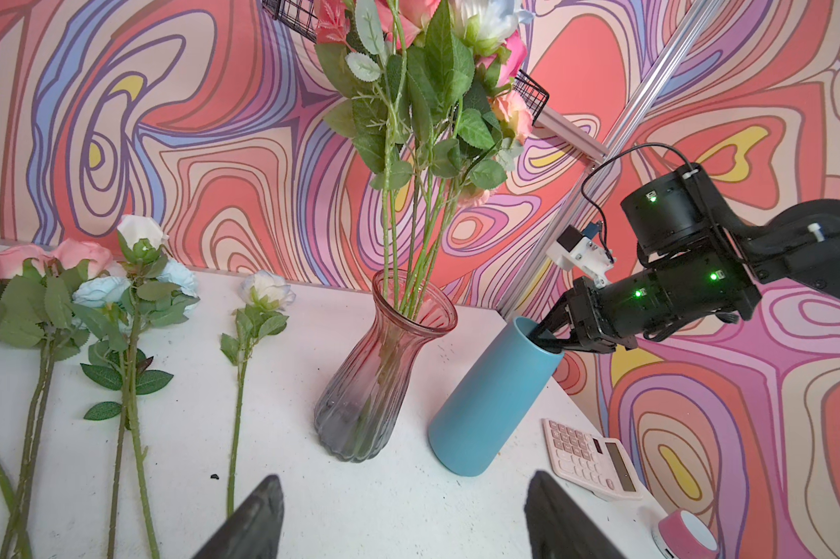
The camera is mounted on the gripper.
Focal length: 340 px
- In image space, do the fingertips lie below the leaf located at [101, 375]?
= yes
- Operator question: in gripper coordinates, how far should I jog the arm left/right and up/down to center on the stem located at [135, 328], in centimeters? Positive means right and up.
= [-31.8, -12.4]
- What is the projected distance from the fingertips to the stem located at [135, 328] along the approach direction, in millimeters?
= 290
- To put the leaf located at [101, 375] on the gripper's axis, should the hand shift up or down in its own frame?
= down
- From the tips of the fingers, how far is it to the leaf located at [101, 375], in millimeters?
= 414
